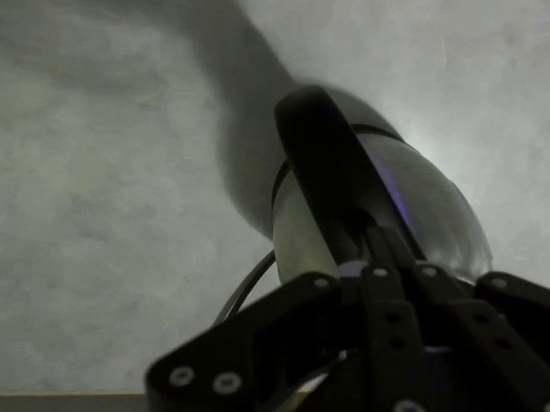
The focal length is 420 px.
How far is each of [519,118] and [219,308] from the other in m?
0.37

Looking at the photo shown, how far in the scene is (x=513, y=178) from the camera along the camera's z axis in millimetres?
418

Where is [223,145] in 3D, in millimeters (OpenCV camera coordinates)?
(-48, -57, 405)

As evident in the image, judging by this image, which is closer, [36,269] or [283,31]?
[283,31]

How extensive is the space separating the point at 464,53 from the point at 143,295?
402 millimetres

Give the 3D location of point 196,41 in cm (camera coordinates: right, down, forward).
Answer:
(-6.7, -14.3, 37.2)

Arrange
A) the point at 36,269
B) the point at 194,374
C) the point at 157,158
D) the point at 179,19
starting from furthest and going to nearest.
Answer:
the point at 36,269 → the point at 157,158 → the point at 179,19 → the point at 194,374

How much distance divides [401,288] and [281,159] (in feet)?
0.99

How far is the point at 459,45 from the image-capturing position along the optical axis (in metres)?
0.37

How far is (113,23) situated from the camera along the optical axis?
0.37 m

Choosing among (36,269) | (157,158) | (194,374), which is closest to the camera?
(194,374)

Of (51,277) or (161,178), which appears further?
(51,277)

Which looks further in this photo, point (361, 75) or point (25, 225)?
point (25, 225)

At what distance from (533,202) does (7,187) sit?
20.69 inches

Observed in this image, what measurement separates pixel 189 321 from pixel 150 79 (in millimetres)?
257

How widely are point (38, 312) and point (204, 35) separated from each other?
0.34 m

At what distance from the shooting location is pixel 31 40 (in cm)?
37.2

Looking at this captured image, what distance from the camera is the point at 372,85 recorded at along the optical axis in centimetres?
38.4

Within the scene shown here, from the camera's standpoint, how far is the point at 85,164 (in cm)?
41.1

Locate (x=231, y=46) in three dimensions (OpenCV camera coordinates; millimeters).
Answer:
(-37, -140, 373)

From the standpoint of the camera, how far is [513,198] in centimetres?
42.5

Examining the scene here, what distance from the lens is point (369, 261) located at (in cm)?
14.3

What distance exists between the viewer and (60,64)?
0.38 m
